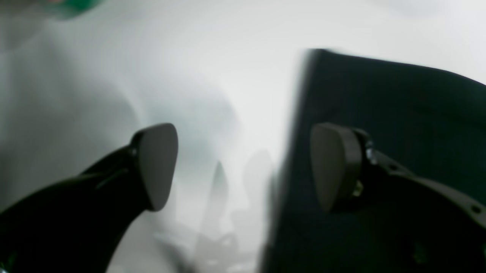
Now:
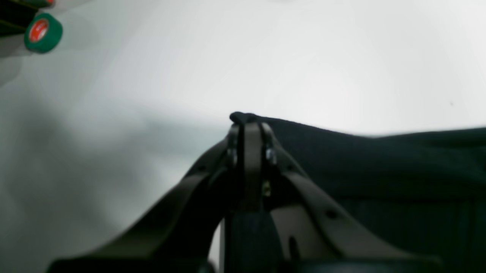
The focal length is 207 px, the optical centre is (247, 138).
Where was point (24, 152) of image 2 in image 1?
[31, 142]
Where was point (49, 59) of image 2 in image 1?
[77, 28]
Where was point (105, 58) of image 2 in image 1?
[151, 44]
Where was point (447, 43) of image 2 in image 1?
out of view
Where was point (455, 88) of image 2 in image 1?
out of view
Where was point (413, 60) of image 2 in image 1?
out of view
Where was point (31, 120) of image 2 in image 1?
[44, 102]
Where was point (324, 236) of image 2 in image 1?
on the gripper
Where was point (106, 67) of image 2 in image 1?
[151, 57]
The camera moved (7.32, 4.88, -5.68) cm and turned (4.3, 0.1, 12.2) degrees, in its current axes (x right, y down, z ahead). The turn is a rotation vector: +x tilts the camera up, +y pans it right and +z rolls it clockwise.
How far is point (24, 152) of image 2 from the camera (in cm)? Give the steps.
Match in image 1: (31, 142)
Lens distortion: small
Without the rotation = (31, 142) rotated by (-4.3, -0.1, -12.2) degrees = (35, 204)
Parallax in y = 204 - 152 = 52 px
Pixels from centre = 204 - 138 = 66 px
Depth = (focal length * move down - pixels from centre * move ahead) / parallax = (207 * 4.88 - 66 * (-5.68)) / 52 = (1010.16 - (-374.88)) / 52 = 1385.04 / 52 = 26.6 cm
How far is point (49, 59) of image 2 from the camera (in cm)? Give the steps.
Match in image 1: (77, 28)
Lens distortion: small
Without the rotation = (77, 28) rotated by (-4.3, -0.1, -12.2) degrees = (64, 84)
Parallax in y = 84 - 59 = 25 px
Pixels from centre = 84 - 138 = -54 px
Depth = (focal length * move down - pixels from centre * move ahead) / parallax = (207 * 4.88 - (-54) * (-5.68)) / 25 = (1010.16 - 306.72) / 25 = 703.44 / 25 = 28.1 cm
